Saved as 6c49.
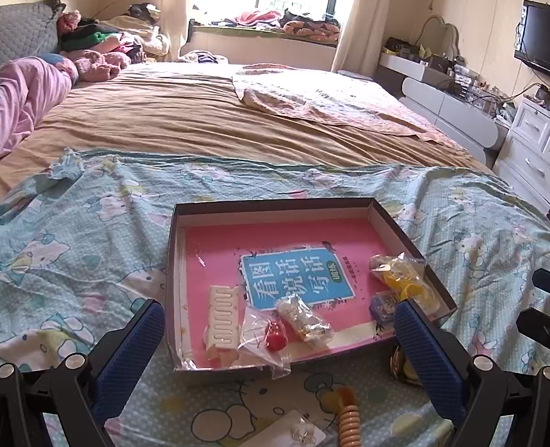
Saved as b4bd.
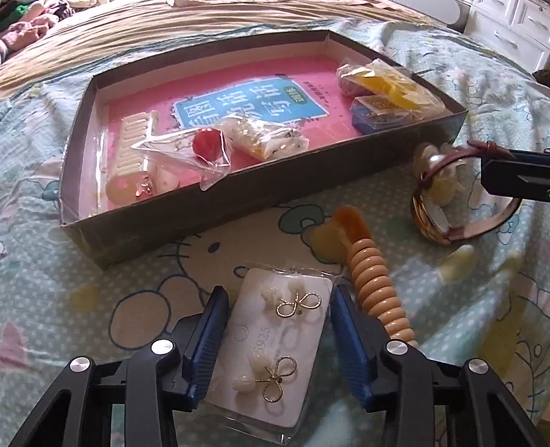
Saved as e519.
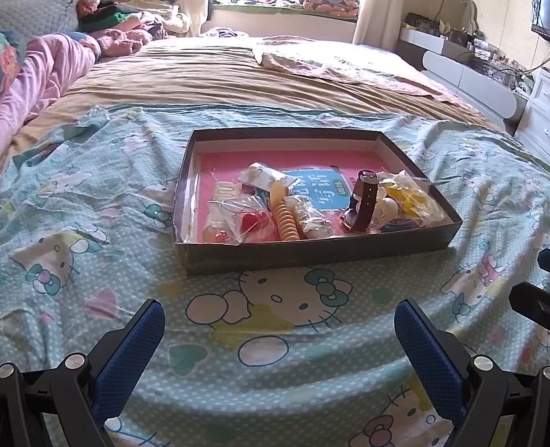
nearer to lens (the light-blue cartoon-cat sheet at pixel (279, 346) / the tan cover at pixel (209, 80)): the light-blue cartoon-cat sheet
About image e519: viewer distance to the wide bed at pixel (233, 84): 67.7 cm
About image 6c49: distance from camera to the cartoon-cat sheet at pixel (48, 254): 29.4 cm
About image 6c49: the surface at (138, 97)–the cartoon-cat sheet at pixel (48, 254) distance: 77.3 cm
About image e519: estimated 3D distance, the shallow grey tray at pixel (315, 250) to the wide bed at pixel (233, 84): 59.6 cm
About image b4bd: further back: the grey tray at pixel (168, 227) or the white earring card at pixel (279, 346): the grey tray
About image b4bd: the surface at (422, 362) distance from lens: 6.7 cm
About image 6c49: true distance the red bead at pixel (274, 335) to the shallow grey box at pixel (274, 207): 21.5 cm
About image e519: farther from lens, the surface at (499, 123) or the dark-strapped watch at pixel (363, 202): the surface at (499, 123)
